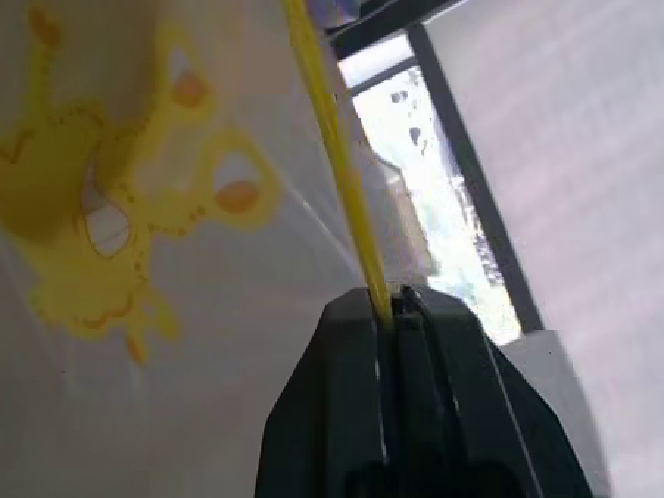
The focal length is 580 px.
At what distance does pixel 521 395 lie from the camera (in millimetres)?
69

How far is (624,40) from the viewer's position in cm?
79.5

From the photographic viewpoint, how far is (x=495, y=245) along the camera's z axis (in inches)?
33.85

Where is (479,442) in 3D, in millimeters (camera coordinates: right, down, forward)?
(16, 21, 62)

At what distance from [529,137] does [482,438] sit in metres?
0.85

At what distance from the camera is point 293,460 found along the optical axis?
2.51 inches

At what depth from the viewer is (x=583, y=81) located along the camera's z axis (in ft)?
2.69

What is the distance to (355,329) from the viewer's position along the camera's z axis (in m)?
0.08

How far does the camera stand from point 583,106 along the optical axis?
819mm

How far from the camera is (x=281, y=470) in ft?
0.21

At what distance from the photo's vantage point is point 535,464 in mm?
61

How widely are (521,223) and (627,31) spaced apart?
0.29 m

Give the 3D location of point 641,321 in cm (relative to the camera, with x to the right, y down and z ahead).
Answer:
(42.5, 10.0, 79.3)

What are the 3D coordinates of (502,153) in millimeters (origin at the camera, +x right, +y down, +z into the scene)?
(251, -140, 858)

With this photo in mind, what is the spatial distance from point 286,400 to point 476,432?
23 millimetres
